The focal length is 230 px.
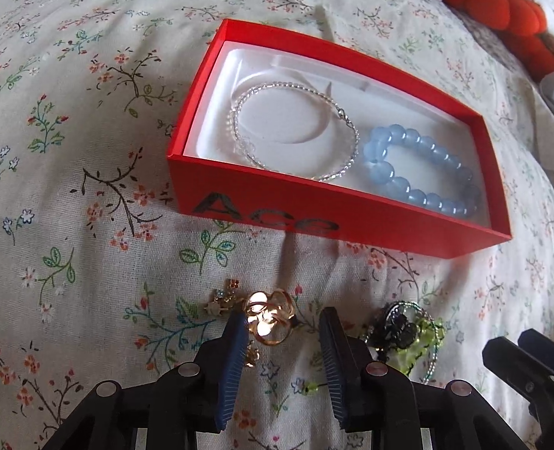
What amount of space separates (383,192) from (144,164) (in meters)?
0.125

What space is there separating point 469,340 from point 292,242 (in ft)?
0.503

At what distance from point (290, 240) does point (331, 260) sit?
0.026m

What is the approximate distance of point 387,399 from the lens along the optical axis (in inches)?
2.21

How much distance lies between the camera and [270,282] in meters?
0.141

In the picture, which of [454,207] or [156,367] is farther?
[454,207]

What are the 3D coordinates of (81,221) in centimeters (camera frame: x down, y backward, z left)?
(-0.3, -11.9, 10.3)

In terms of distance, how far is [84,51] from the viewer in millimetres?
146

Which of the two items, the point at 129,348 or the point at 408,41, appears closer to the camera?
the point at 129,348

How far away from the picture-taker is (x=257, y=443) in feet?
0.350

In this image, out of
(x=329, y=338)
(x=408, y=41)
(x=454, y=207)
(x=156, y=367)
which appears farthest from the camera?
(x=408, y=41)

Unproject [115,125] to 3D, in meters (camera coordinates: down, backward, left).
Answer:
(-0.060, -0.137, 0.096)

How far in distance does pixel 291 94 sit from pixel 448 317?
172mm

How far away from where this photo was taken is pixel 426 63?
0.291m

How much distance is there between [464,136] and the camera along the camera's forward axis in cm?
15.2

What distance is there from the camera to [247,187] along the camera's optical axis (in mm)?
104

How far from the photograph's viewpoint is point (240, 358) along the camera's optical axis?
0.089 m

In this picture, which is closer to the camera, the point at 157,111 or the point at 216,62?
the point at 216,62

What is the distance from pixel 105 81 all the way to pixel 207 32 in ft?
0.298

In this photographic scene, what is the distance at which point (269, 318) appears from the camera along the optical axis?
134 millimetres

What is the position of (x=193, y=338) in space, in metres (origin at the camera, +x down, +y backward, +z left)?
(0.054, -0.121, 0.041)

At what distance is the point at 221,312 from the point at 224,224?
4.5 centimetres

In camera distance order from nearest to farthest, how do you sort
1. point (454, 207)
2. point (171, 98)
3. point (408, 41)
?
point (454, 207) → point (171, 98) → point (408, 41)
